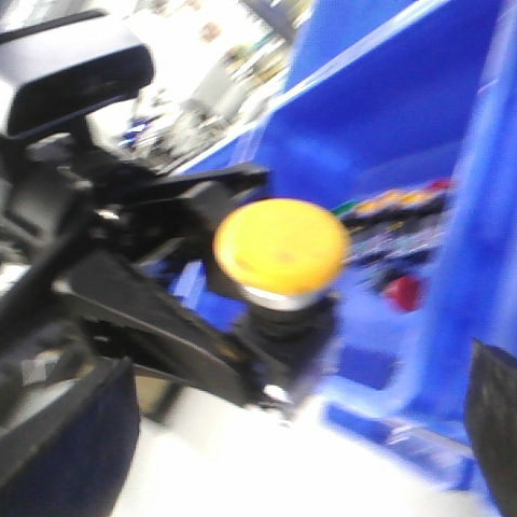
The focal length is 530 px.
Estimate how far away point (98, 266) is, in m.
0.199
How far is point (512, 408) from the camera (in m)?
0.095
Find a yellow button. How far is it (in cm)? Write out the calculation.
Pixel: (283, 247)
Edges: (218, 228), (341, 261)
Span in pixels = √((341 − 218)² + (261 − 228)²) = 127 px
Physical span ≈ 4.0 cm
Distance = focal length × physical span ÷ span in pixels = 530 × 4.0 ÷ 127 = 16.7 cm
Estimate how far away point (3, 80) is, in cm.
18.4
